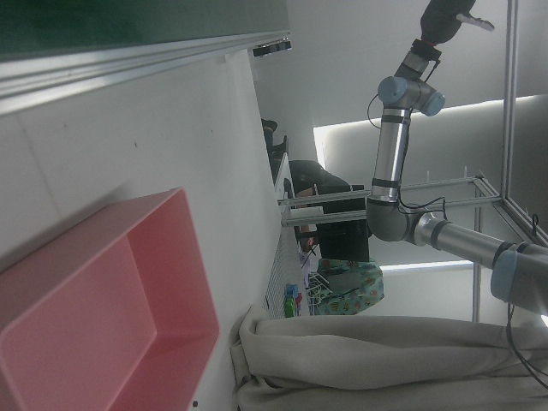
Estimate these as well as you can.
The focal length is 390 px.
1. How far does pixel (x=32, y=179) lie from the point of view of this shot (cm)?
Approximately 40.7 cm.
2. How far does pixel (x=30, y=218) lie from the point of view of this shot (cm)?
Approximately 39.9 cm.
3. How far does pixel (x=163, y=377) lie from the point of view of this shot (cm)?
Approximately 51.9 cm.
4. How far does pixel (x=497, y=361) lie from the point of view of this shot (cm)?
Approximately 88.5 cm.
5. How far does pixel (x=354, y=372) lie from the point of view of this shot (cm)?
Approximately 87.0 cm.
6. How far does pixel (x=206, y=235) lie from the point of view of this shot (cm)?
Approximately 86.1 cm.
